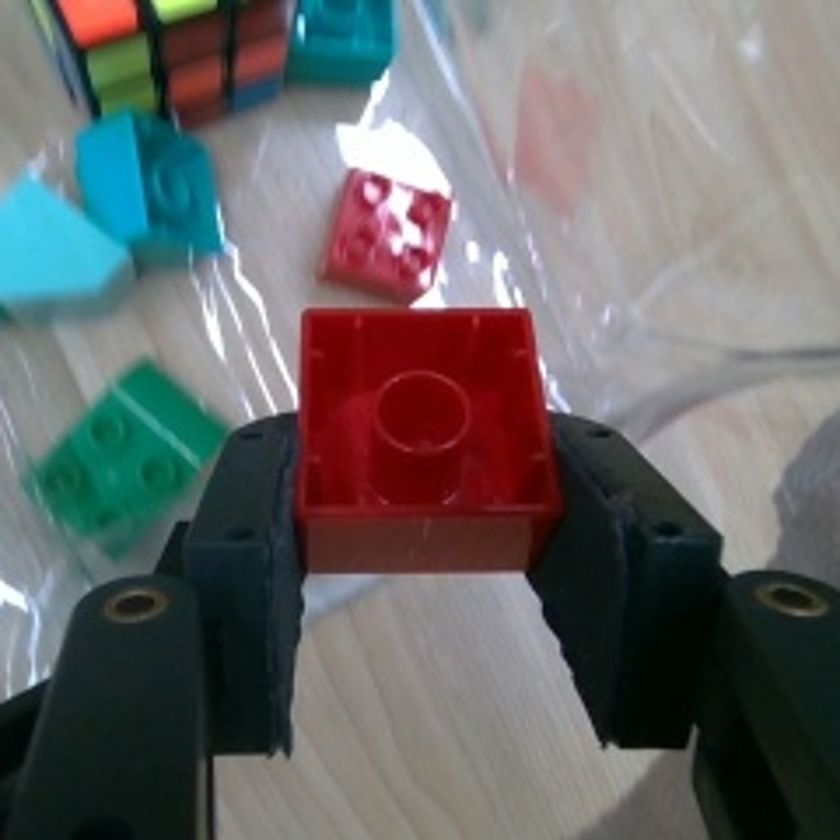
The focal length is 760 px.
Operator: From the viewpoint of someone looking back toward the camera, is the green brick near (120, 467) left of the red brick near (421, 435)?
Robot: No
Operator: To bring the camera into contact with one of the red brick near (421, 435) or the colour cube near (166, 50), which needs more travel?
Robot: The colour cube
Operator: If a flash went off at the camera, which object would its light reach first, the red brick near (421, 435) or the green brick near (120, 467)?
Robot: The red brick
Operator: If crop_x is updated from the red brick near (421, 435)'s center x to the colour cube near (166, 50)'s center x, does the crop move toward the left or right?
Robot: Left
